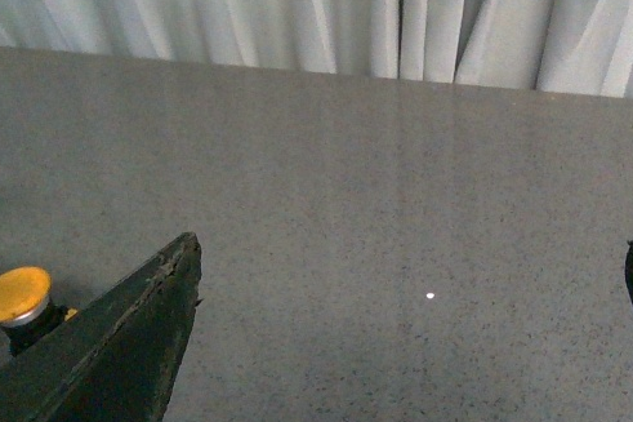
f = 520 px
* **move to the yellow button at x=19, y=289 in tool frame:** 21.5 cm left, 15.9 cm down, 13.7 cm forward.
